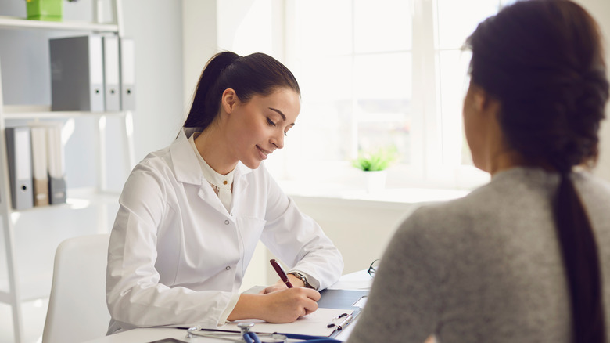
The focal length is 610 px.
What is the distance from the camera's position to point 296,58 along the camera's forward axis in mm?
3301

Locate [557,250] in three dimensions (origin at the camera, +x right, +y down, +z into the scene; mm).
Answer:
(252, 79, 612)

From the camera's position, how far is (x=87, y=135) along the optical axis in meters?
2.84

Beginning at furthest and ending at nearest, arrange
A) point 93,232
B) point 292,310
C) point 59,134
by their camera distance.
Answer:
point 93,232, point 59,134, point 292,310

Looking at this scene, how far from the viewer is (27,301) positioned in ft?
8.03

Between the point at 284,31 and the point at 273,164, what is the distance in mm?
726

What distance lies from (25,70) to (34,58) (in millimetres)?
66

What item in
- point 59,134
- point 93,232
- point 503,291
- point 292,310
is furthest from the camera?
point 93,232

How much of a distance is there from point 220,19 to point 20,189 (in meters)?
1.30

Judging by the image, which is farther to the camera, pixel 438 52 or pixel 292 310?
pixel 438 52

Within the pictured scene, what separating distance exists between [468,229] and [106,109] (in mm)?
2169

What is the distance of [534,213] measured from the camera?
624 millimetres

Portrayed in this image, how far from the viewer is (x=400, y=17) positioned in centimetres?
300

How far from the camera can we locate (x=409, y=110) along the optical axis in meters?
3.03

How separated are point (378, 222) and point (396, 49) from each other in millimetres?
882

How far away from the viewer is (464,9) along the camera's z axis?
8.99ft

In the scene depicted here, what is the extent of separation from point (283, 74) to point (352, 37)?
155 cm

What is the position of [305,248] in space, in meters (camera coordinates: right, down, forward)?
(0.00, 0.23, 1.86)

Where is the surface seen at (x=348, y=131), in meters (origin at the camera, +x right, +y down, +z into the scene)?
(0.23, -0.21, 3.20)

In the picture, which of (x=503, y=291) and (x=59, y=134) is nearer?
(x=503, y=291)

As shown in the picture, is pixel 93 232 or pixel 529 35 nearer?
pixel 529 35

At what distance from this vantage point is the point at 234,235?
170 centimetres

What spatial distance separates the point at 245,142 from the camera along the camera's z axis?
5.49 feet
